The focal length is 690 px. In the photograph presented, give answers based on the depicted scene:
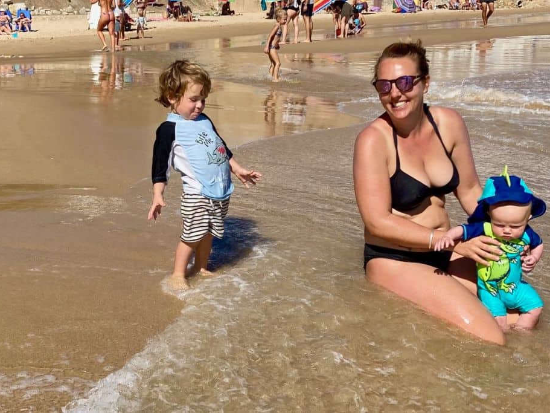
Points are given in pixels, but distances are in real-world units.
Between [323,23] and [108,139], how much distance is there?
89.7ft

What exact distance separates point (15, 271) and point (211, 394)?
165cm

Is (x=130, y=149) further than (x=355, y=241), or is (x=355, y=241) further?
(x=130, y=149)

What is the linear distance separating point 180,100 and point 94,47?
17.1 m

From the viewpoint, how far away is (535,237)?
10.7 feet

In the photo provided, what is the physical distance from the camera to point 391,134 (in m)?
3.57

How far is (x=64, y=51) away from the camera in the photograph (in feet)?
60.4

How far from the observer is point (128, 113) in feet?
28.3

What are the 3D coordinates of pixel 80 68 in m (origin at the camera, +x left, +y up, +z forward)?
(3.95, 2.81, 14.06)

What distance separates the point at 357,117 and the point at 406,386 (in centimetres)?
656

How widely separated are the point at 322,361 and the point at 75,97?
298 inches

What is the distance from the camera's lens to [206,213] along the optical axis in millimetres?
3913

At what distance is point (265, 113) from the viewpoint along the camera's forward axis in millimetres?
9188

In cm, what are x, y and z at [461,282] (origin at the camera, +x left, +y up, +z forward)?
(-97, -39, 359)

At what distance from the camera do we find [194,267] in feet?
13.4

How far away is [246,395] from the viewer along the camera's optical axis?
8.85ft

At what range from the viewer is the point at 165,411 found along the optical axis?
256 cm

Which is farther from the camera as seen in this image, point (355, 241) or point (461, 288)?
point (355, 241)

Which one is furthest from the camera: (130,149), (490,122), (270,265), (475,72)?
(475,72)

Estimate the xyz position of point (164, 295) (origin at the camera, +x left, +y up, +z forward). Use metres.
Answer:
(0.58, -0.47, 3.64)

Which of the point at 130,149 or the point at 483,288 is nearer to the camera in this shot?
the point at 483,288

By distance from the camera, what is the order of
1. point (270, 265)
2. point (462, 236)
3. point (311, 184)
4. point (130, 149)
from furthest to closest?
point (130, 149), point (311, 184), point (270, 265), point (462, 236)

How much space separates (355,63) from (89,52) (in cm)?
719
